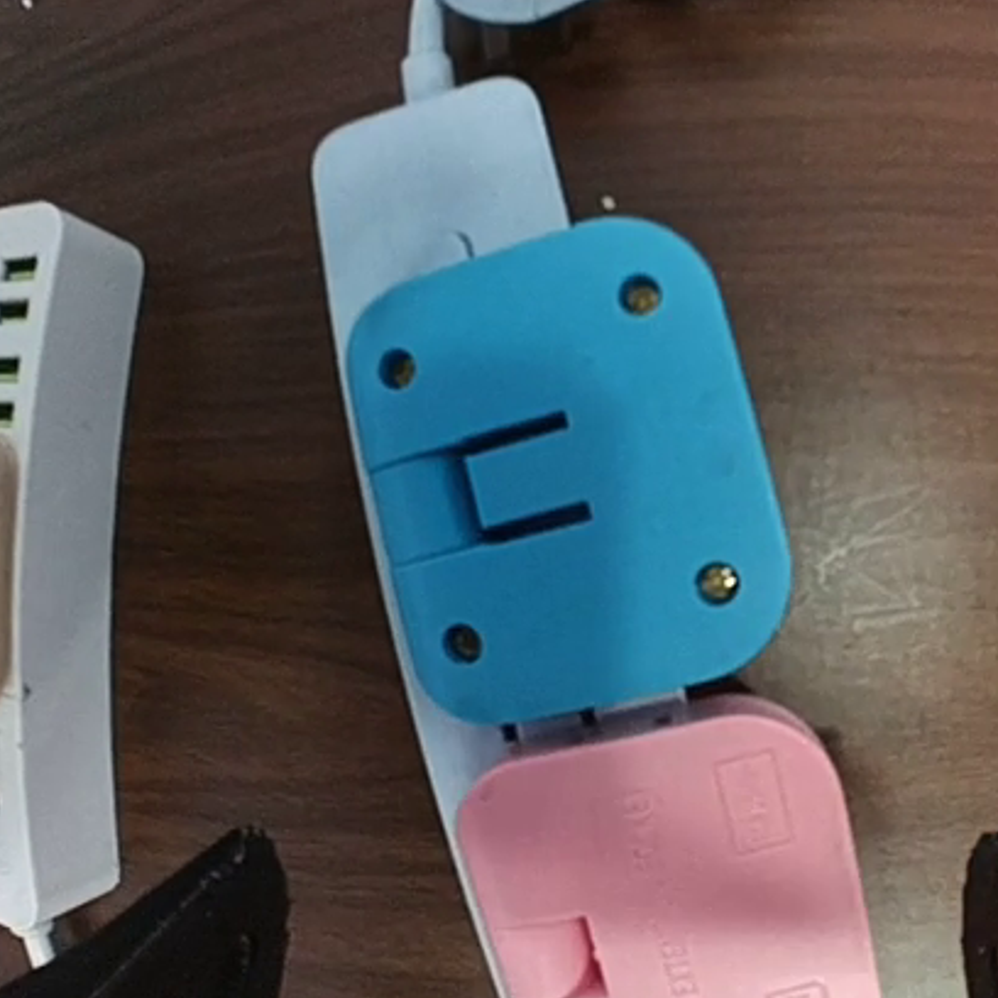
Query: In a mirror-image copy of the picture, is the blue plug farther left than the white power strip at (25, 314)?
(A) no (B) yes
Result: B
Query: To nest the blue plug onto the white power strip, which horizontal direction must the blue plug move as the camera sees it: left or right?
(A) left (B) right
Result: A
